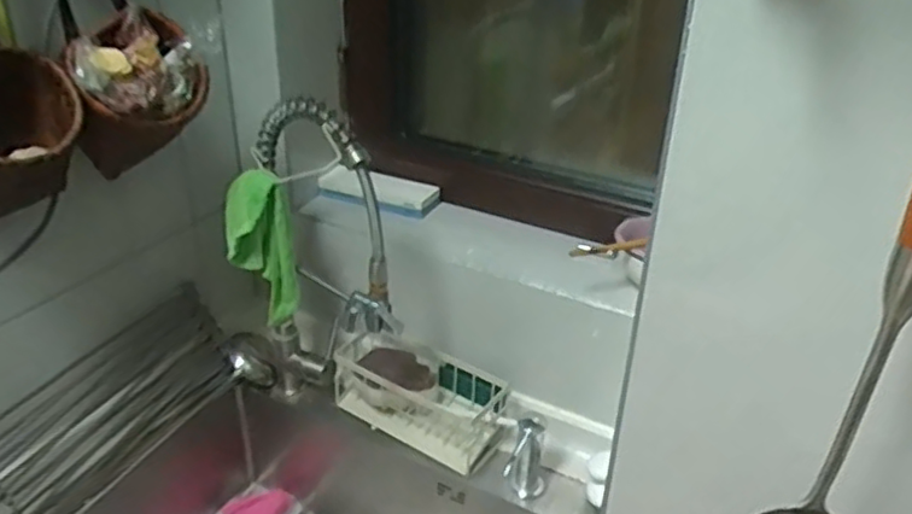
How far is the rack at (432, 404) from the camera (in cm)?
102.6
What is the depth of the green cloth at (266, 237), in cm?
90.0
